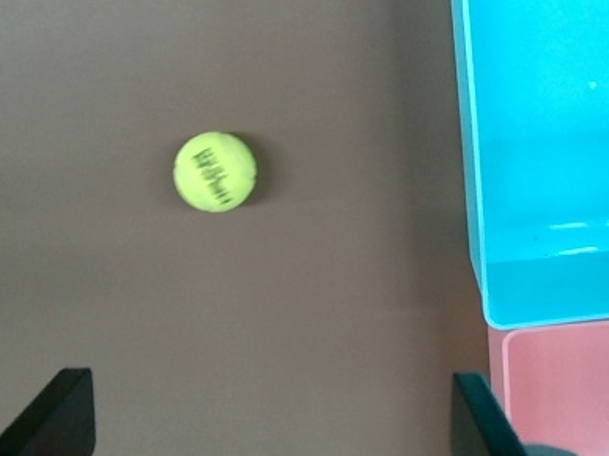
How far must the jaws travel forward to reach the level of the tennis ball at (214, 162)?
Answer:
Roughly 33.1 cm.
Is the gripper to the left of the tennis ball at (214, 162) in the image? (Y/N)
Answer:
N.
